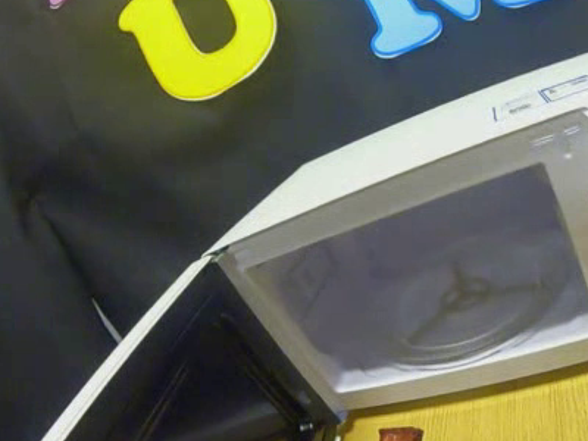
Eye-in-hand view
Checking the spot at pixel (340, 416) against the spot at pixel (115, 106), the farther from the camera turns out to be the spot at pixel (115, 106).
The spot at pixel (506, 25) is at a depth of 24 in.
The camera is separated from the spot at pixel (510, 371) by 14 in.
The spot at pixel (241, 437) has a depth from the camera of 12 in.
